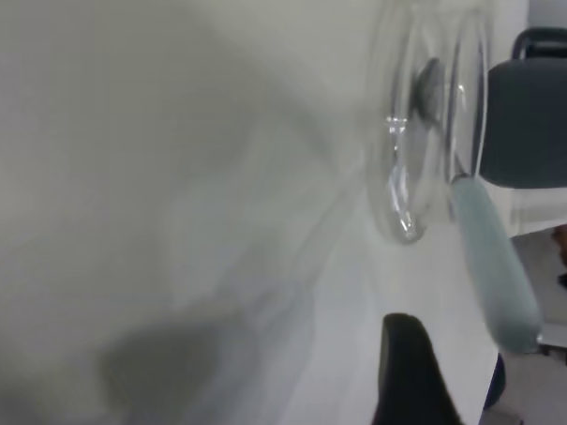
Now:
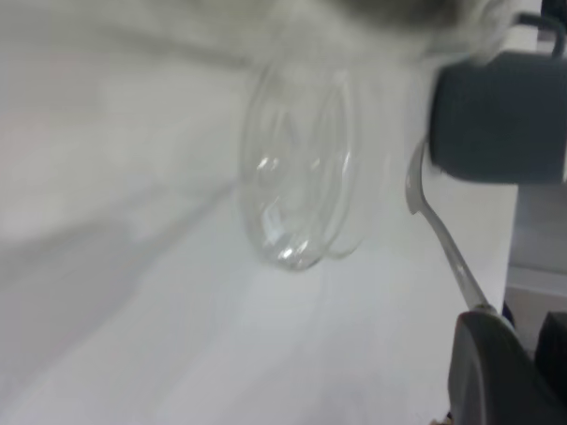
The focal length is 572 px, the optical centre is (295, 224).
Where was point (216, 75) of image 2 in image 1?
out of view
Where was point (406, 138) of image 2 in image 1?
[463, 130]
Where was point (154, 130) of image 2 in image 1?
[327, 24]
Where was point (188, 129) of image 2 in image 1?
[347, 37]
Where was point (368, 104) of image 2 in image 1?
[445, 81]
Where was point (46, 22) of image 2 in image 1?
out of view
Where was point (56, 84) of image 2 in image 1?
out of view
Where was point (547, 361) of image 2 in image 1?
on the gripper
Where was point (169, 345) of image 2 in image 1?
[318, 277]
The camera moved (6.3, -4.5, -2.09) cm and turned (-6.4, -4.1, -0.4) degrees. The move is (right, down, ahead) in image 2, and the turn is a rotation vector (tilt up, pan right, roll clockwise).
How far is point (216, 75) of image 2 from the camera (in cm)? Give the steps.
Same point in image 1: out of view, so can't triangulate
Depth ~ 19.4 cm
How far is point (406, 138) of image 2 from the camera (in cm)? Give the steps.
Same point in image 1: (463, 130)
Lens distortion: small
Without the rotation = (463, 130) rotated by (6.4, 4.1, 0.4) degrees = (514, 61)
Shift in x = 514 - 406 = 108 px
Pixels from centre = 514 - 295 = 219 px
Depth = (focal length * move right - pixels from centre * move ahead) / shift = (572 * 6.3 - 219 * (-2.09)) / 108 = (3603.6 - (-457.71)) / 108 = 4061.31 / 108 = 37.6 cm
